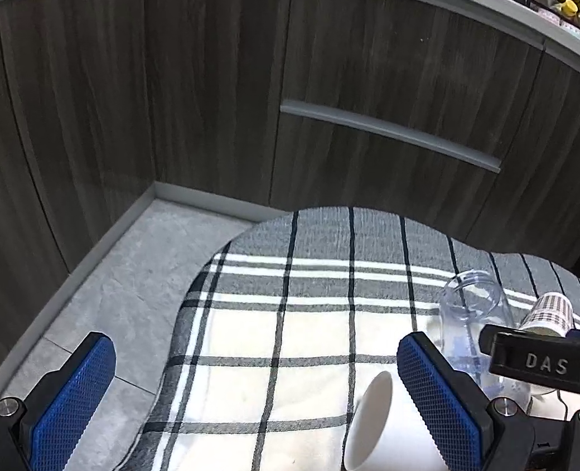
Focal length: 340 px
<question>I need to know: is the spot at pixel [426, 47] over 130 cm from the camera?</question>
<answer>No.</answer>
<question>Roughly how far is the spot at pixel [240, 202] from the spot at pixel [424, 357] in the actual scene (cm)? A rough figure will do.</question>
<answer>98 cm.</answer>
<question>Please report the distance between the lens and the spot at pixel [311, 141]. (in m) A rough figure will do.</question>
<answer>0.86 m.</answer>
